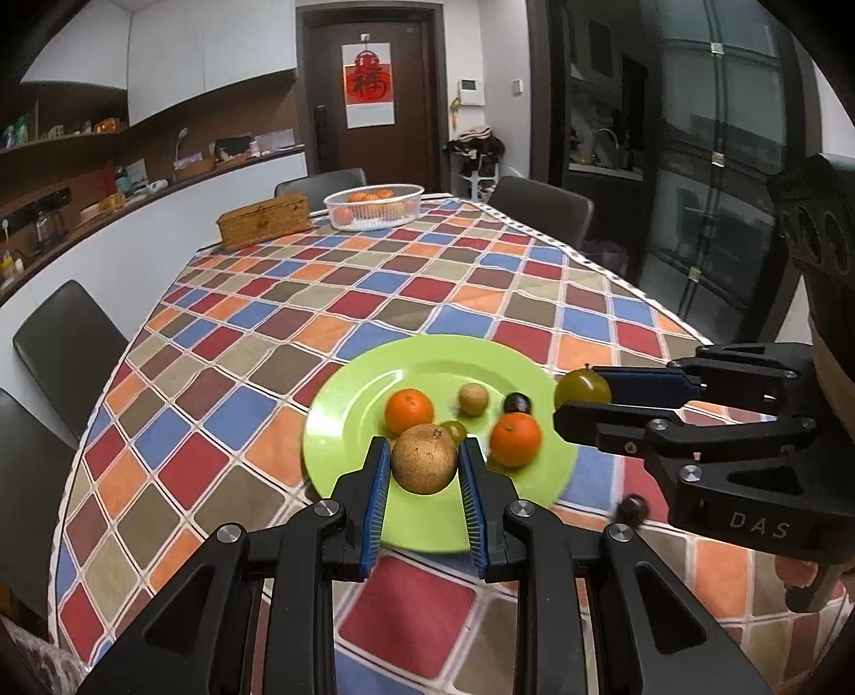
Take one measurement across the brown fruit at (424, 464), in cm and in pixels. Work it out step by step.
Real size ≈ 2.6 cm
Edge pixels: (424, 424), (424, 494)
Apparent size = 494 − 424 = 70 px
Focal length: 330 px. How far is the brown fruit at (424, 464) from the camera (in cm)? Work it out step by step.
Distance from the camera = focal length × real size / apparent size = 330 × 2.6 / 70 = 12.3 cm
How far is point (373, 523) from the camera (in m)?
0.08
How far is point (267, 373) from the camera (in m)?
0.34
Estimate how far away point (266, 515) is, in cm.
21.1
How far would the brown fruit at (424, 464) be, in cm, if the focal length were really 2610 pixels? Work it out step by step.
Distance from the camera = focal length × real size / apparent size = 2610 × 2.6 / 70 = 96.9 cm
